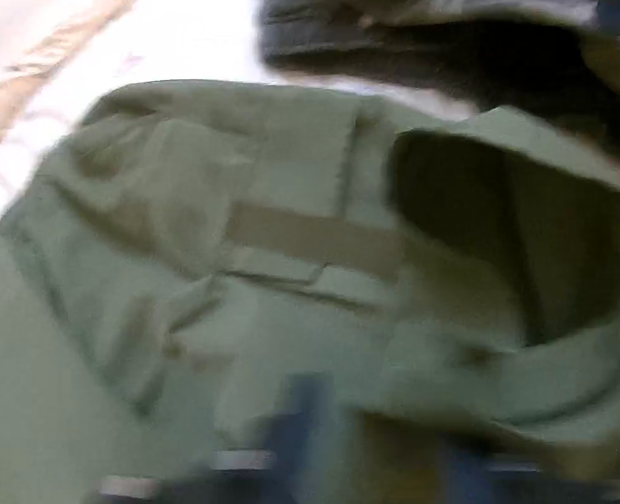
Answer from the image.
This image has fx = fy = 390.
**Tell me: pixel (90,384) or pixel (258,41), which is nearer the camera?**
I'd say pixel (90,384).

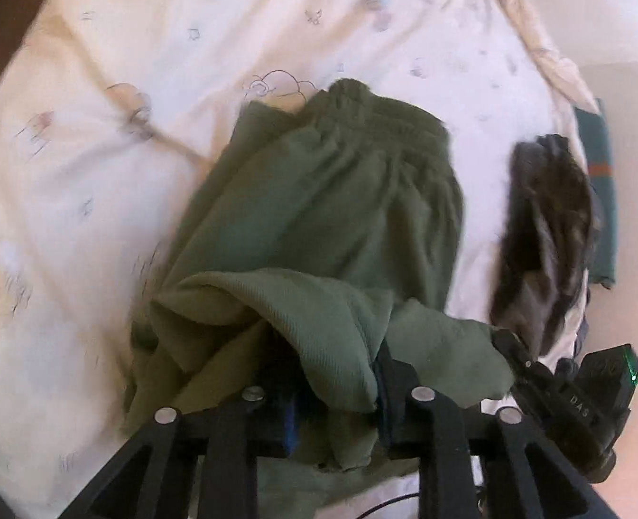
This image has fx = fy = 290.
**Tell me: pixel (400,245) or pixel (107,284), which is nearer the camera?**
I'd say pixel (107,284).

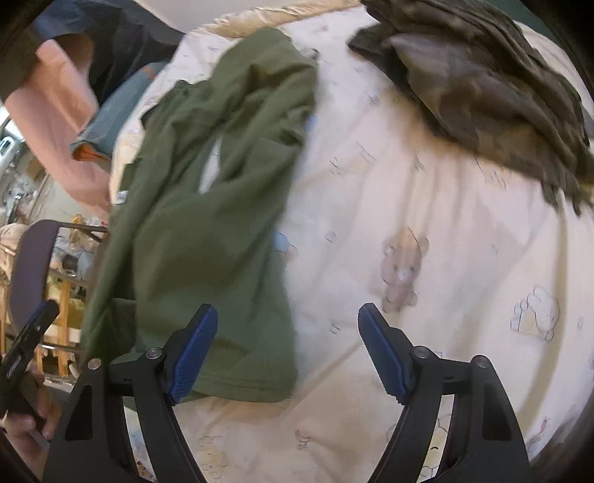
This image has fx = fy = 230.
**Tell me: pixel (335,266) or pixel (336,386), which is nearer the camera?**
I'd say pixel (336,386).

